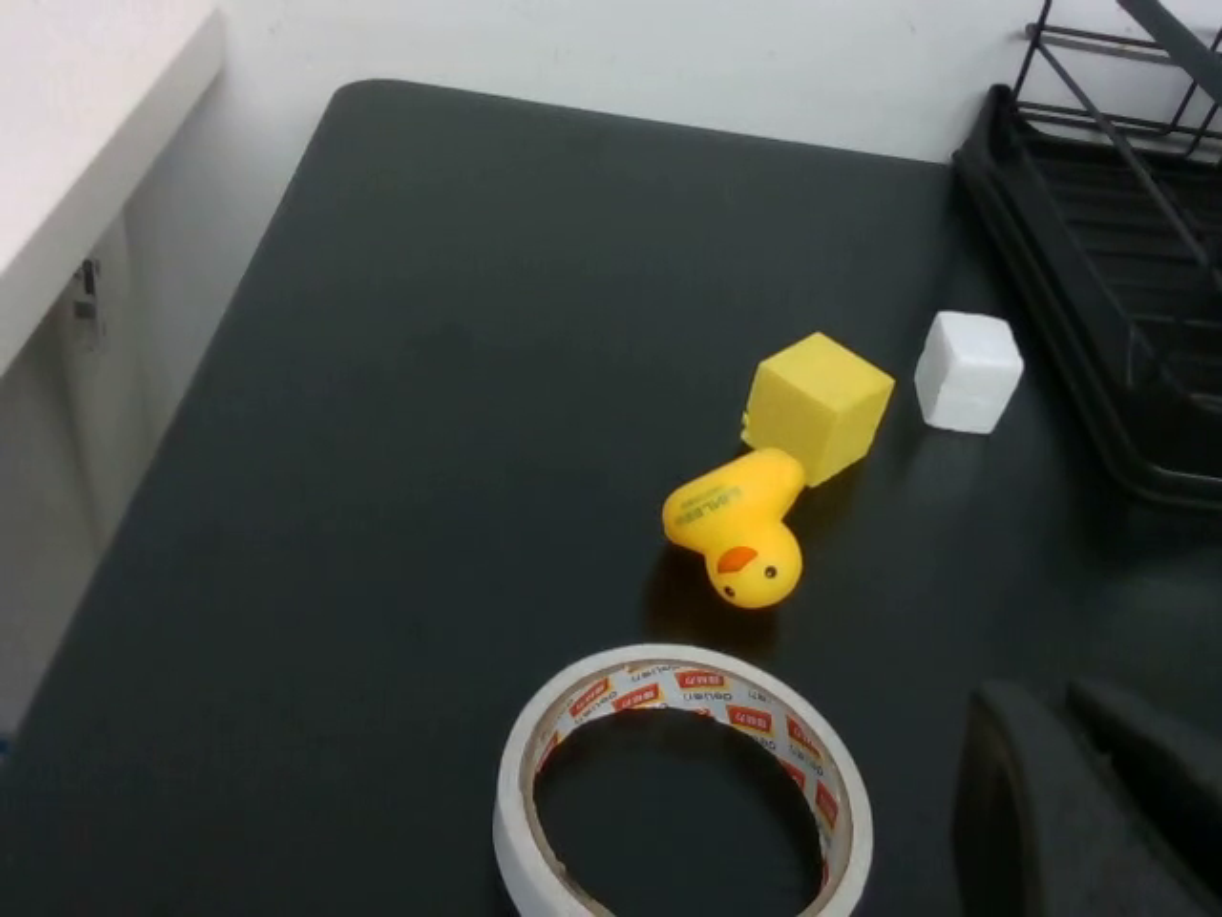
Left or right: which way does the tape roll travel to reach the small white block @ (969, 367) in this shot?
right

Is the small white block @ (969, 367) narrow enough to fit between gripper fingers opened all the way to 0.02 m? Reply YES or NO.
NO

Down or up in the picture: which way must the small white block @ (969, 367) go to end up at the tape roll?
down

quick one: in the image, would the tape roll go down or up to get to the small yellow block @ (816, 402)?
up

